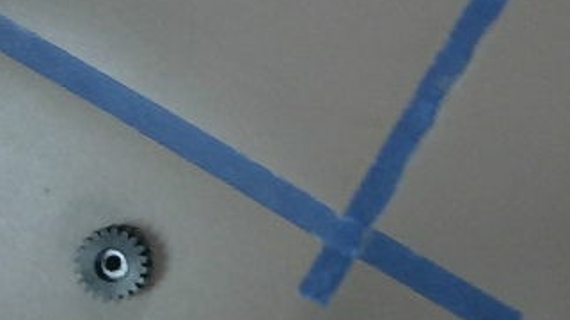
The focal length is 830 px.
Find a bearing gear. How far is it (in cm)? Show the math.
Pixel: (112, 260)
Opposite edges: (78, 275), (149, 251)
Apparent size = √((149 - 78)² + (275 - 251)²) = 75 px
Real size ≈ 2.2 cm
Distance = focal length × real size / apparent size = 830 × 2.2 / 75 = 24.3 cm
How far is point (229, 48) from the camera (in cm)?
24.7
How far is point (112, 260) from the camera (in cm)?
24.4
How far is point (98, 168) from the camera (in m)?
0.248
